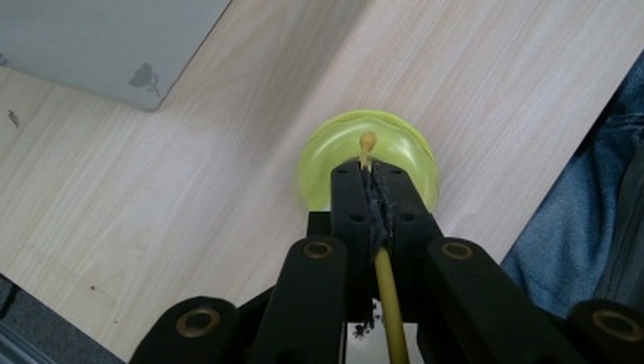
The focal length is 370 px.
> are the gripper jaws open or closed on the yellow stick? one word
Closed
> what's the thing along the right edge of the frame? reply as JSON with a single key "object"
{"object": "blue denim fabric"}
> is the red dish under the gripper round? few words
Round, but it's green, not red
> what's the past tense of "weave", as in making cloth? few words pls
Wove
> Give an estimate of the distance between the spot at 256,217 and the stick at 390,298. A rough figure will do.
22 centimeters
